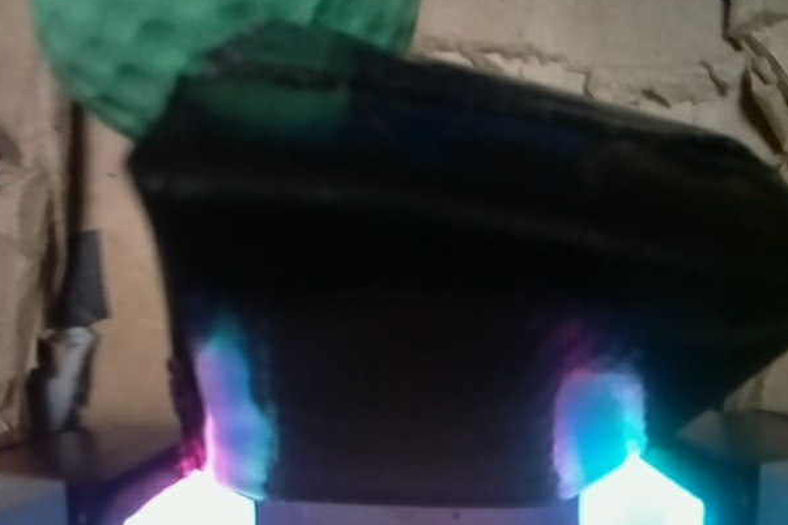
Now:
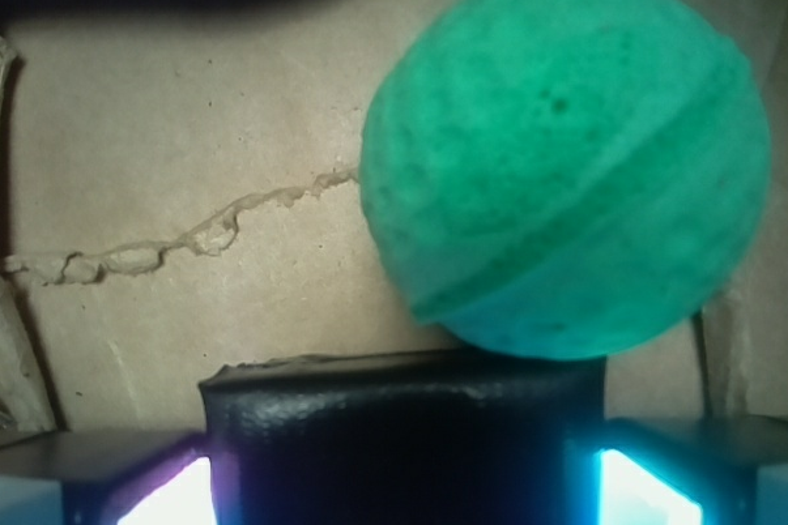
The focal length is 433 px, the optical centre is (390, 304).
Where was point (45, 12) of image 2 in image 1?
out of view
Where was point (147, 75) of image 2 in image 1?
out of view
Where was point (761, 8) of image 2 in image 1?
out of view
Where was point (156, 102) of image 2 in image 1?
out of view
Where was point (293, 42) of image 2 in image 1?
out of view
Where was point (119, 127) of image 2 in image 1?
out of view
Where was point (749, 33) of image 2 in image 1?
out of view
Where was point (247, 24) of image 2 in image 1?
out of view
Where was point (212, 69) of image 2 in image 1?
out of view
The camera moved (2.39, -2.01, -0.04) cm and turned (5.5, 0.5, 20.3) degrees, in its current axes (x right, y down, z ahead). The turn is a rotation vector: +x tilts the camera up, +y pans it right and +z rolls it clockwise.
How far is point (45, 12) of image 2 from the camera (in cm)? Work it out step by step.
Same point in image 1: out of view, so can't triangulate
Depth by eye ~ 6.9 cm
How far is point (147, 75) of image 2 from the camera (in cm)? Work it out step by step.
Same point in image 1: out of view, so can't triangulate
Depth by eye ~ 6.8 cm
